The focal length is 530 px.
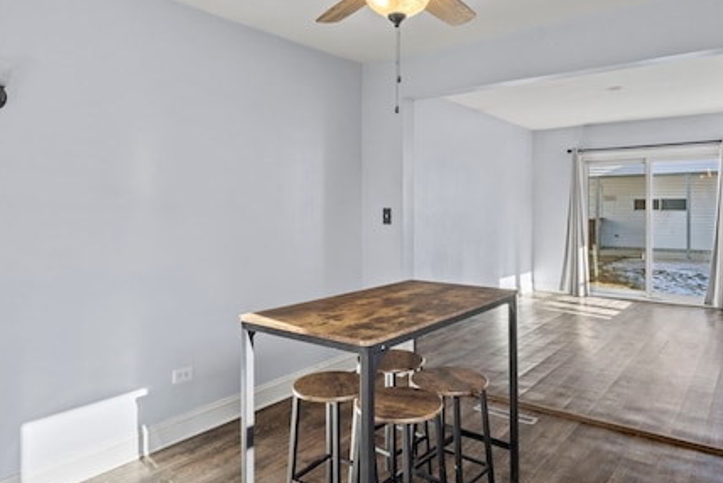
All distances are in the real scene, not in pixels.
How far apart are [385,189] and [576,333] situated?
2.74m

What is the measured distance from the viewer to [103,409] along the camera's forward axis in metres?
2.85

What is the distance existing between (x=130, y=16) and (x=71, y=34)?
0.35 metres

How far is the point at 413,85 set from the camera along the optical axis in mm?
4065

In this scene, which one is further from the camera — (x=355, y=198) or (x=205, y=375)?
(x=355, y=198)

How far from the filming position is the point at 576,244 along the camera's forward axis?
25.2 feet

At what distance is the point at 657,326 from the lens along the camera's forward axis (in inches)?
224

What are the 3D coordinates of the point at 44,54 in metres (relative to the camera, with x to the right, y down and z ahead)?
(-1.52, -0.90, 2.59)

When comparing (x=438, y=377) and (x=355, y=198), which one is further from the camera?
(x=355, y=198)

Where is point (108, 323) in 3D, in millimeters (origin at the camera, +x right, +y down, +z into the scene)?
(-1330, 431, 2866)

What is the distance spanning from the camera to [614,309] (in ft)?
21.9

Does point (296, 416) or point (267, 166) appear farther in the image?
point (267, 166)

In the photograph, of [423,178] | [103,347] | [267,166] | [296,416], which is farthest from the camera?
[423,178]

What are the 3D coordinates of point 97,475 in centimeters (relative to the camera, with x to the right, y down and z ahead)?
(-135, 120, 280)

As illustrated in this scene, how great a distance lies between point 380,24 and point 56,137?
198cm

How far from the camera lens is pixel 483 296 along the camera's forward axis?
2.45m

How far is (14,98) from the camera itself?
251 cm

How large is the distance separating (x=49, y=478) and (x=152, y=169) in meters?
1.63

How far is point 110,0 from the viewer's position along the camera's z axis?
9.22 ft

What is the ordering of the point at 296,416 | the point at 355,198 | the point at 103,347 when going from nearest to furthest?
the point at 296,416 → the point at 103,347 → the point at 355,198

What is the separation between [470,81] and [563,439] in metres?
2.44

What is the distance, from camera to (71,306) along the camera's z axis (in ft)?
8.91

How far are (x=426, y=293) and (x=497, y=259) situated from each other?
16.2 ft
